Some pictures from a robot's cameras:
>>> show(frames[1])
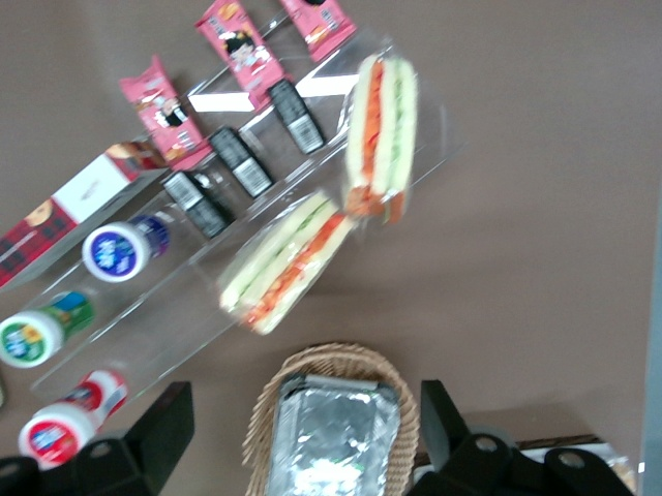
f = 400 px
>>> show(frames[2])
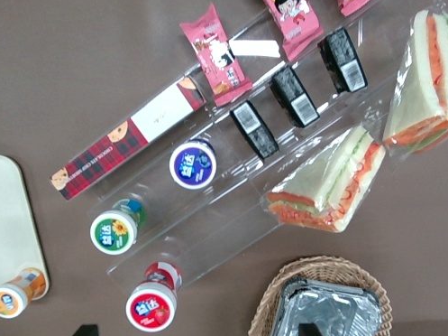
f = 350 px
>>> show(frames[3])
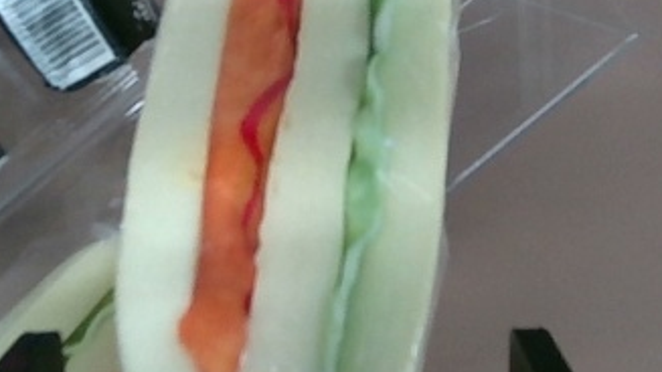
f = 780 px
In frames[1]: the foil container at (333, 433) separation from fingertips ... 425 millimeters
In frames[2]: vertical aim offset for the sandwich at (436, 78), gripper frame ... up: 155 millimeters
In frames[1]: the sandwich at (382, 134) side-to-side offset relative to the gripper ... right: 46 millimeters
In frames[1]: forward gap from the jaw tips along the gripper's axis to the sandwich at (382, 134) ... 170 millimeters
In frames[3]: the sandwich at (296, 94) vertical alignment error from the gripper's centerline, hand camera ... up: 52 millimeters
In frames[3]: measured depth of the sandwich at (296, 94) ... 133 millimeters
